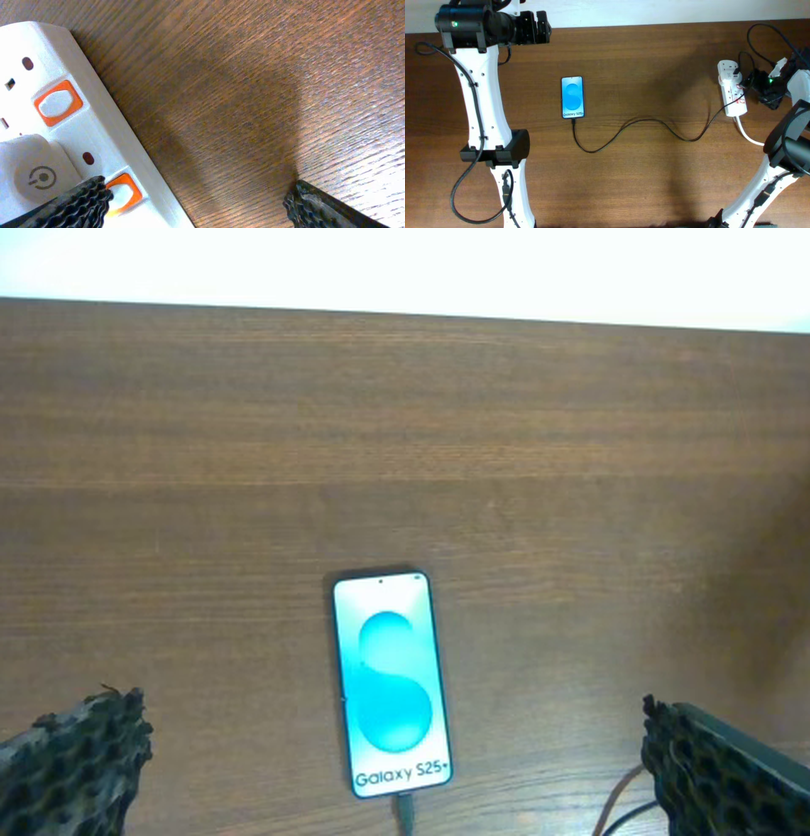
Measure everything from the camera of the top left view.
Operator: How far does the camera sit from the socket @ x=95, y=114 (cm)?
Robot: 10.0 centimeters
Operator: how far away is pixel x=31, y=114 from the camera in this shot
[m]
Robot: 0.105 meters
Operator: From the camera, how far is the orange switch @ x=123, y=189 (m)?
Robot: 0.100 meters
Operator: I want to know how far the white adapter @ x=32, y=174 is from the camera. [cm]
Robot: 7.7 centimeters
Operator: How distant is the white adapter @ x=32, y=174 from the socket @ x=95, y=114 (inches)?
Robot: 1.4 inches
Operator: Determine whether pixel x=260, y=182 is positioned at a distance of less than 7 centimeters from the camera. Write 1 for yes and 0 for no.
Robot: 0
